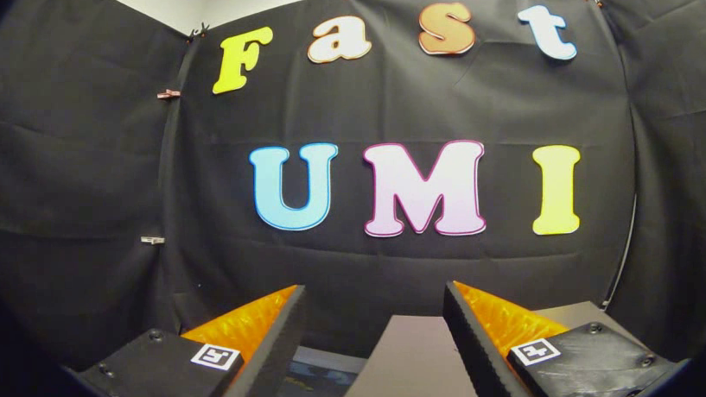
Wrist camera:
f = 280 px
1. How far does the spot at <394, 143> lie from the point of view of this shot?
80.2 cm
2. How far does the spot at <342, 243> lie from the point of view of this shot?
84.0 cm
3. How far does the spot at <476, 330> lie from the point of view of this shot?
9.1 cm
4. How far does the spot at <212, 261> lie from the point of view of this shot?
98.8 cm
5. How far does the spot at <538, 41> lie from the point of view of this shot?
65.9 cm
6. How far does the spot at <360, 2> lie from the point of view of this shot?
84.3 cm
